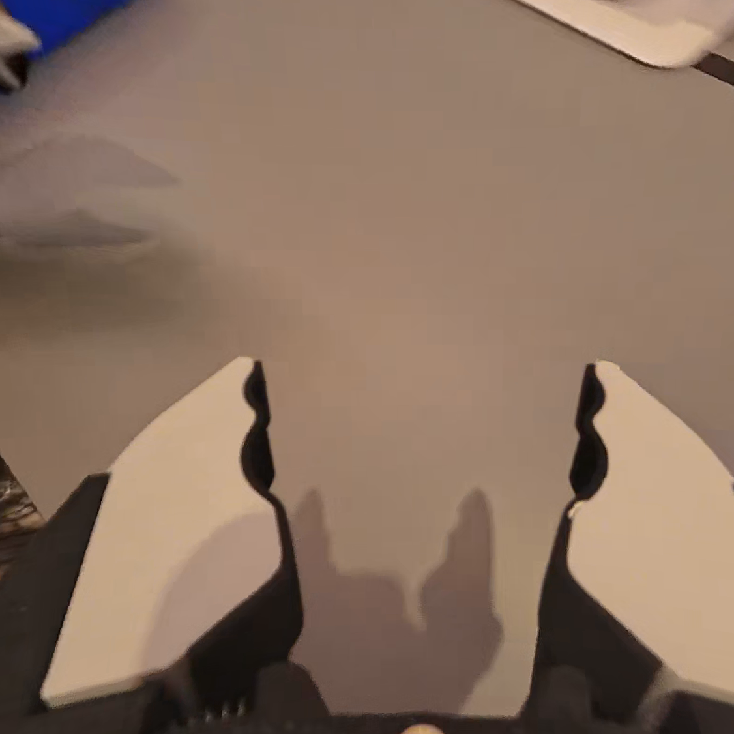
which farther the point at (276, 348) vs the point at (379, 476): the point at (276, 348)
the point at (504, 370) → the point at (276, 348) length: 0.157 m
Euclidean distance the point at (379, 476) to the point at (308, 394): 0.075 m
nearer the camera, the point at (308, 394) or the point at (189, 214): the point at (308, 394)
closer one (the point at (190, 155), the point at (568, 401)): the point at (568, 401)
